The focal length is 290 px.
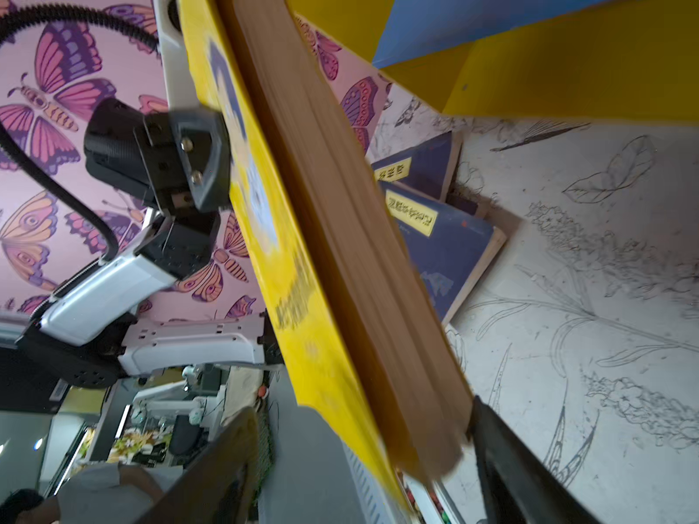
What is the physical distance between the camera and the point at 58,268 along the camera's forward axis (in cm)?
65.8

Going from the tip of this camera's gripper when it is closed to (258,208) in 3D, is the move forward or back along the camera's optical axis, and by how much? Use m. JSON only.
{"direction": "forward", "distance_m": 0.045}

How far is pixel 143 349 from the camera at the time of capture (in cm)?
42.8

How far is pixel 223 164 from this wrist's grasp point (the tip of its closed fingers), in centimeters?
16.2

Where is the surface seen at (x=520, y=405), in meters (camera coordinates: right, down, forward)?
(0.150, 0.118, 0.254)

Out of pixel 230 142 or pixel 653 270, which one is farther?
pixel 653 270

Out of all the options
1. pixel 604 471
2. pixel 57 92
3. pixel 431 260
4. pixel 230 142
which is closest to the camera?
pixel 230 142

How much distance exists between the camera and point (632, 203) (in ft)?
0.708

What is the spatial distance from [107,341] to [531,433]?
1.700 feet

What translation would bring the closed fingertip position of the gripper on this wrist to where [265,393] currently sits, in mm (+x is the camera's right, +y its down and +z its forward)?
(-242, 304, 774)

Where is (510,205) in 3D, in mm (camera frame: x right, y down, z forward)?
(176, -58, 313)

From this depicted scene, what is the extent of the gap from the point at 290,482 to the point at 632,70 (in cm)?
76.5

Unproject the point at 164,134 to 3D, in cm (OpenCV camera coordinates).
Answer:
(-13.0, -8.4, 21.2)

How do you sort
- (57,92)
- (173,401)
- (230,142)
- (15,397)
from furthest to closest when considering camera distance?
1. (173,401)
2. (15,397)
3. (57,92)
4. (230,142)

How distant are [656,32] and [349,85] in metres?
0.594

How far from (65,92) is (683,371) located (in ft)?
2.988

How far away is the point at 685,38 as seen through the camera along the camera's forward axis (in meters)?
0.201

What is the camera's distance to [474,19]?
0.214 metres

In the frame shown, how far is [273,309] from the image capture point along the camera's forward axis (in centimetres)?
20.0

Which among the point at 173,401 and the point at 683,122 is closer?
the point at 683,122

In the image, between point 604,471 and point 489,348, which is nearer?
point 604,471

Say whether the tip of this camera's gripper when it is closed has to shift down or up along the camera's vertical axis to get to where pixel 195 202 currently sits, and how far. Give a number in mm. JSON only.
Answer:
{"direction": "up", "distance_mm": 89}

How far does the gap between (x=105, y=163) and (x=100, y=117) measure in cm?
3.8

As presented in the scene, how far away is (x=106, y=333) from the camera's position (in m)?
0.429

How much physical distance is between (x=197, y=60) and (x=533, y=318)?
309 millimetres

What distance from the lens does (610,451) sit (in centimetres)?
19.6

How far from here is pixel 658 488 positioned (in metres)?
0.173
